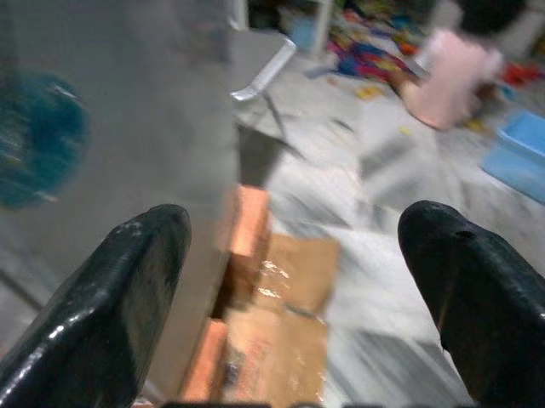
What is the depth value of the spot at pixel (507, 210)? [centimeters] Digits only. 115.3
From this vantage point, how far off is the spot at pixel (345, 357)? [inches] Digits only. 31.4
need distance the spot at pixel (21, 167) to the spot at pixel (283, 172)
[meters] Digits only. 1.019
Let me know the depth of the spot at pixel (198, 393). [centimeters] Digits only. 55.7
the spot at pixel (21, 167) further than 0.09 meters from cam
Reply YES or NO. YES
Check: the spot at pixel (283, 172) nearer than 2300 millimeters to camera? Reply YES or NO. YES
